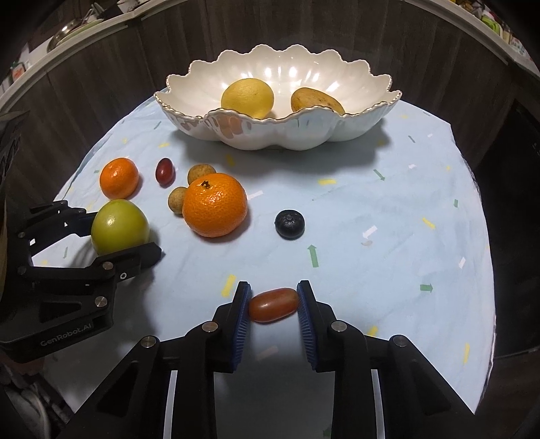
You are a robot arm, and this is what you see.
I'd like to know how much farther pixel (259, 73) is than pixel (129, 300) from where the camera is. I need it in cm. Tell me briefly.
Approximately 14.8 cm.
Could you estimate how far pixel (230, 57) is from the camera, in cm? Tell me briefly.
Maybe 24.6 cm.
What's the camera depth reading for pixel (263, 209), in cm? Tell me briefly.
It's 16.1 cm away.
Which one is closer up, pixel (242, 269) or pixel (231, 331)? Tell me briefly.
Pixel (231, 331) is closest.
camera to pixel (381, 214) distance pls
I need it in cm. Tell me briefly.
Somewhere near 15.3 cm.
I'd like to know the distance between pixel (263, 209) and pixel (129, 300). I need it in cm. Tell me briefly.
Best guess: 12.7 cm.
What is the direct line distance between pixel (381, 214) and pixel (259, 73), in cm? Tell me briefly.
My estimate is 29.7 cm.
